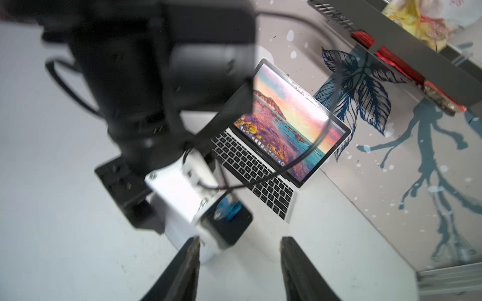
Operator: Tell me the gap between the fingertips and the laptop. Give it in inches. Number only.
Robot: 16.1
